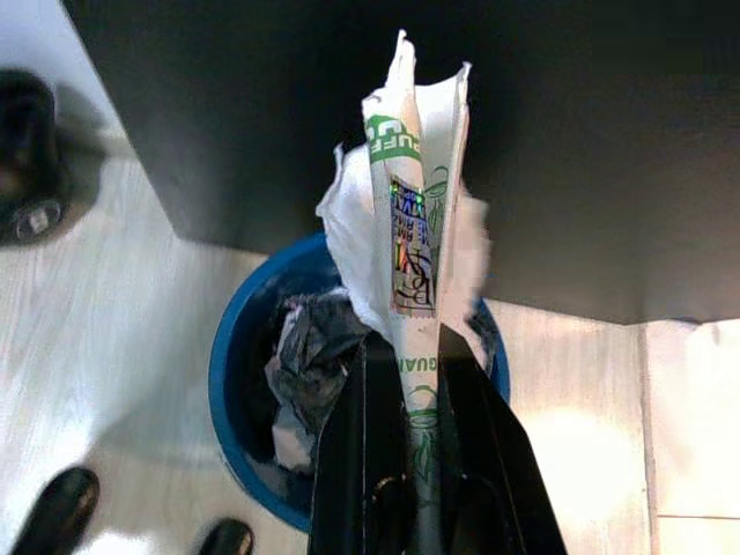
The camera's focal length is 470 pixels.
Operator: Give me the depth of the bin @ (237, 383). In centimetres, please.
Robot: The bin @ (237, 383) sits about 48.8 centimetres away.
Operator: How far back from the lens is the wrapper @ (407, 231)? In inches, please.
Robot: The depth is 3.5 inches.
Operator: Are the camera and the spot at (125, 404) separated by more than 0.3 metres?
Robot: Yep.
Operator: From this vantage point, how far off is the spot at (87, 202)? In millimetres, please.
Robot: Roughly 684 millimetres.
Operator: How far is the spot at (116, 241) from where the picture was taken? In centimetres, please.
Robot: Looks like 68.3 centimetres.
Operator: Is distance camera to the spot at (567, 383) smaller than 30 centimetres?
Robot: Nope.
